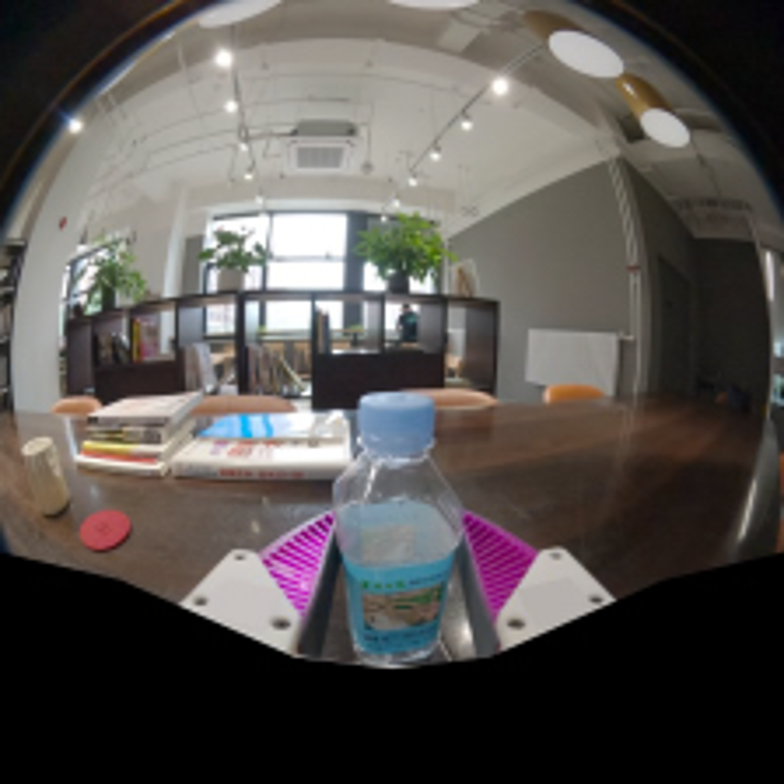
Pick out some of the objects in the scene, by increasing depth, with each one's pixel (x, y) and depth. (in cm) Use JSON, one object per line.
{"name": "book", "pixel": [208, 456], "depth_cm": 39.2}
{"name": "book", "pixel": [134, 411], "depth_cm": 41.8}
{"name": "book", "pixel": [236, 425], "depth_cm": 53.4}
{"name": "orange chair", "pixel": [215, 404], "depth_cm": 78.0}
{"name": "orange chair", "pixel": [442, 397], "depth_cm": 95.6}
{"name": "orange chair", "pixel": [558, 393], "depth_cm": 107.1}
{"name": "green potted plant", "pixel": [232, 260], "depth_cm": 150.7}
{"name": "green potted plant", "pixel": [407, 250], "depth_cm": 167.5}
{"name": "white air conditioner", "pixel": [327, 145], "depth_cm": 250.0}

